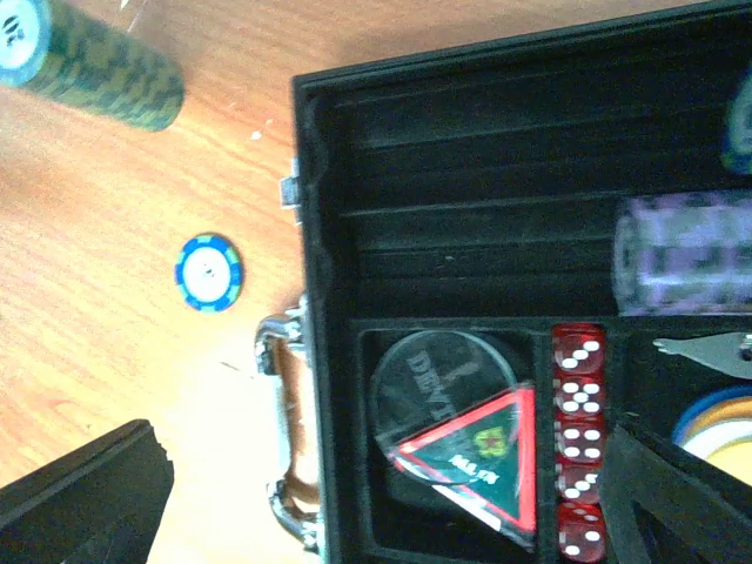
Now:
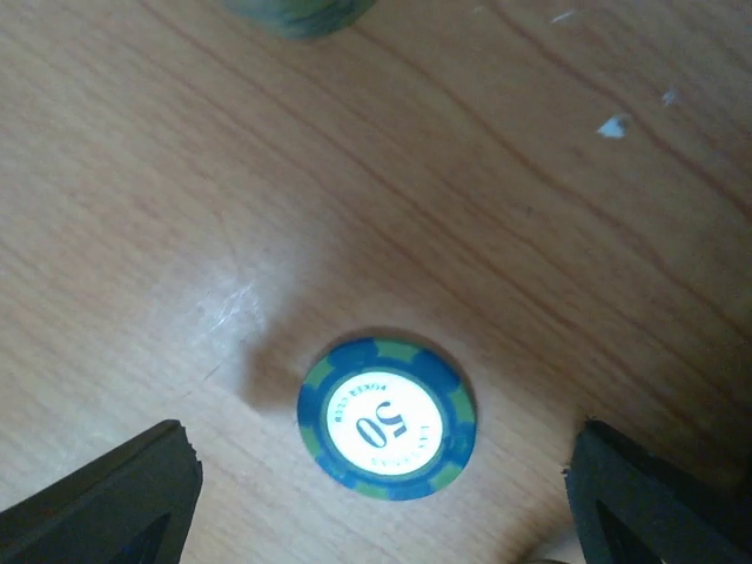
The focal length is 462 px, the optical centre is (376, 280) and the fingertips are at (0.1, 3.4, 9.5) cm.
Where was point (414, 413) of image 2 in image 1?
[215, 265]
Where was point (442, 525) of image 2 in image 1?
[238, 322]
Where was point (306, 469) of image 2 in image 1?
[183, 309]
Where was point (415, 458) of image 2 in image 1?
[220, 287]
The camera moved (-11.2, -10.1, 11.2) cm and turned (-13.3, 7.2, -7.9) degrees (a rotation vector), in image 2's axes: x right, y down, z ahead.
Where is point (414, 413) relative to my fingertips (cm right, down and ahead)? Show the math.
Match in image 1: (215, 265)
Lens distortion: small
Corrected for the turn = (215, 265) rotated by (13.3, -7.2, 7.9) degrees = (150, 122)
Shift in y = 122 - 413 = -291 px
Pixels from centre = 122 - 280 = -158 px
Depth = (focal length * move down - pixels from centre * move ahead) / shift = (462 * (-10.1) - (-158) * 11.2) / (-291) = (-4666.2 - (-1769.6)) / (-291) = -2896.6 / (-291) = 10.0 cm
Right of the camera = (x - centre x) * depth / focal length = (414 - 376) * 10.0 / 462 = 0.8 cm
Down from the camera = (y - centre y) * depth / focal length = (413 - 280) * 10.0 / 462 = 2.9 cm
Offset = (right, down, depth) - fingertips = (0.8, 2.9, 10.0) - (0.1, 3.4, 9.5) = (0.7, -0.5, 0.5) cm
Between the fingers? maybe
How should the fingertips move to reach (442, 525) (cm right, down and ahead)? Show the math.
Match in image 1: (238, 322)
Lens distortion: small
Corrected for the turn = (238, 322) rotated by (13.3, -7.2, 7.9) degrees = (173, 189)
Shift in y = 189 - 525 = -336 px
Pixels from centre = 189 - 280 = -91 px
Depth = (focal length * move down - pixels from centre * move ahead) / shift = (462 * (-10.1) - (-91) * 11.2) / (-336) = (-4666.2 - (-1019.2)) / (-336) = -3647 / (-336) = 10.9 cm
Right of the camera = (x - centre x) * depth / focal length = (442 - 376) * 10.9 / 462 = 1.6 cm
Down from the camera = (y - centre y) * depth / focal length = (525 - 280) * 10.9 / 462 = 5.8 cm
Offset = (right, down, depth) - fingertips = (1.6, 5.8, 10.9) - (0.1, 3.4, 9.5) = (1.5, 2.4, 1.4) cm
Between the fingers? no
